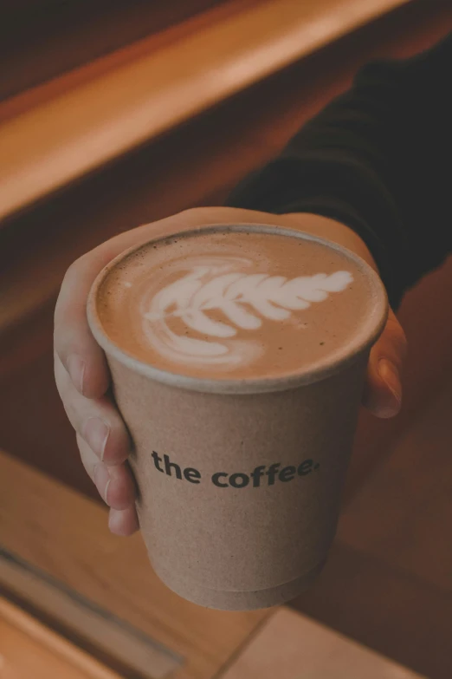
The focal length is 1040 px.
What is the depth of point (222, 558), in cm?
32.7
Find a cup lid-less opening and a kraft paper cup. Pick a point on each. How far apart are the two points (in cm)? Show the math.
Cup lid-less opening: pixel (255, 382), depth ≈ 27.8 cm
Kraft paper cup: pixel (241, 461), depth ≈ 29.7 cm
Gap across the image ≈ 2.4 cm
Depth gap = 29.7 − 27.8 = 1.9 cm
Distance = √(gap across the image² + depth gap²) = √(2.4² + 1.9²) = 3.1 cm
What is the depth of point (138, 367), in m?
0.289
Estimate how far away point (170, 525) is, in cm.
32.9
